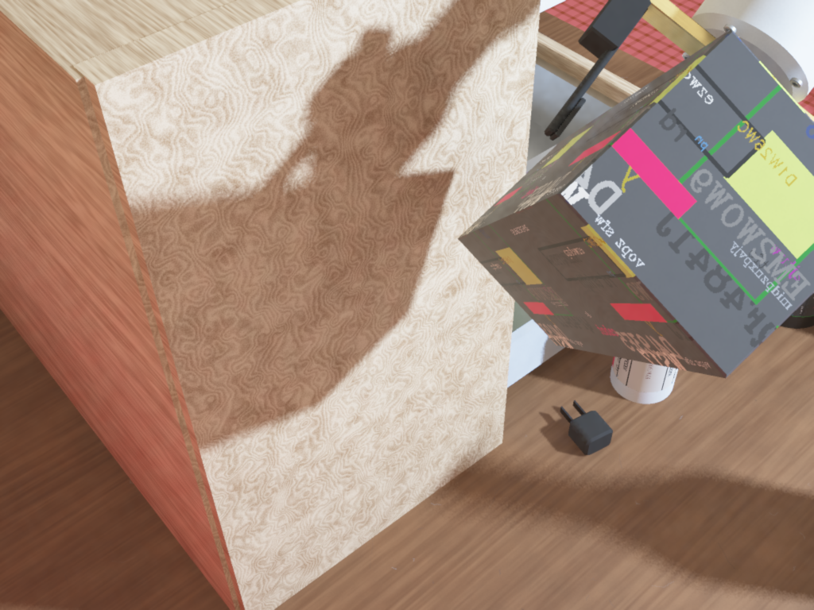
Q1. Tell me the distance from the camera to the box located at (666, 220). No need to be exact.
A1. 0.30 m

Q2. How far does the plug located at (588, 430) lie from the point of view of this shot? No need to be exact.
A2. 0.77 m

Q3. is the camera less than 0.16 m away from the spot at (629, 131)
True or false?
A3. false

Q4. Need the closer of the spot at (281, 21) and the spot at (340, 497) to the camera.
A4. the spot at (281, 21)

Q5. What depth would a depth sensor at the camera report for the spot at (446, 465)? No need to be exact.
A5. 0.75 m

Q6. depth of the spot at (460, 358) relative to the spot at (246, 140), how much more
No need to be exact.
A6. 0.24 m

